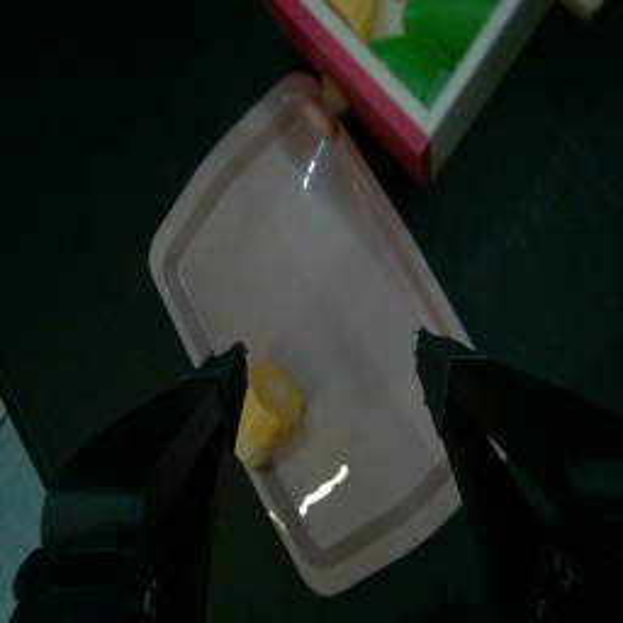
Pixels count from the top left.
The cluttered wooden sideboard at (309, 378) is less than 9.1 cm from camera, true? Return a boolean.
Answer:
not in frame
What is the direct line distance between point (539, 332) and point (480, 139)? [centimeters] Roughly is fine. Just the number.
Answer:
9
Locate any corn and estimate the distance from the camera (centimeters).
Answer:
(268, 412), 22 cm
